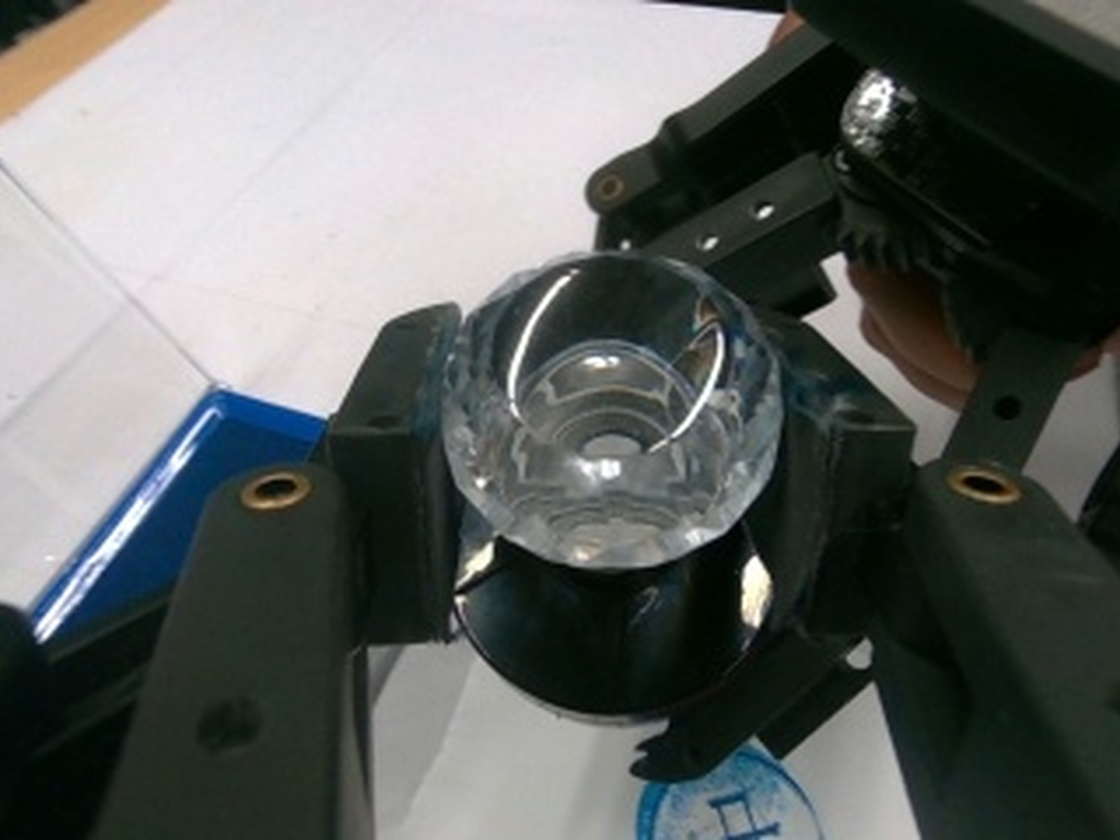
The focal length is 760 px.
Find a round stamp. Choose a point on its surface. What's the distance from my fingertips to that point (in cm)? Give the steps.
Where the fingertips would meet: pixel (587, 388), depth: about 10.8 cm
Round stamp: pixel (747, 803), depth: about 17.6 cm
Forward = object depth - fingertip depth = 17.6 - 10.8 = 6.8 cm
Right of the fingertips: about 4.0 cm
Down from the fingertips: about 9.4 cm
Total distance = sqrt(forward^2 + right^2 + down^2) = sqrt(6.8^2 + 4.0^2 + 9.4^2) = 12.3 cm
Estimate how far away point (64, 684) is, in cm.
6.8
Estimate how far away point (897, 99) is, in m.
0.115
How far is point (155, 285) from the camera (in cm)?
29.6
